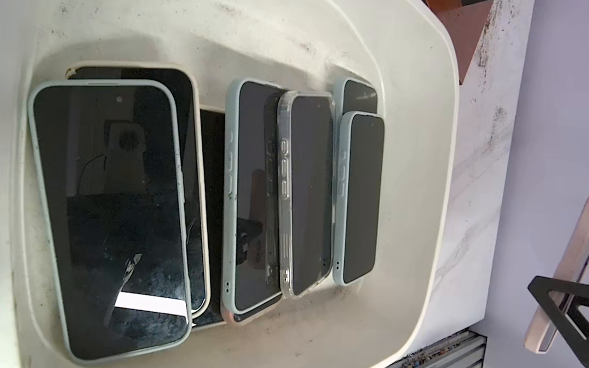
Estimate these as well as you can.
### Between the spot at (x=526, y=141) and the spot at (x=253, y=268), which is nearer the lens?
the spot at (x=253, y=268)

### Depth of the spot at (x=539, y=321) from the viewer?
0.375m

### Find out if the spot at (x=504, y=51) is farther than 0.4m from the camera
yep

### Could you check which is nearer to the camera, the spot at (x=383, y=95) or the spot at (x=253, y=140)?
the spot at (x=253, y=140)

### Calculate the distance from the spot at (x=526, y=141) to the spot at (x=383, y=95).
0.479m

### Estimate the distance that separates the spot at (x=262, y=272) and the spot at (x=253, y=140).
0.092m

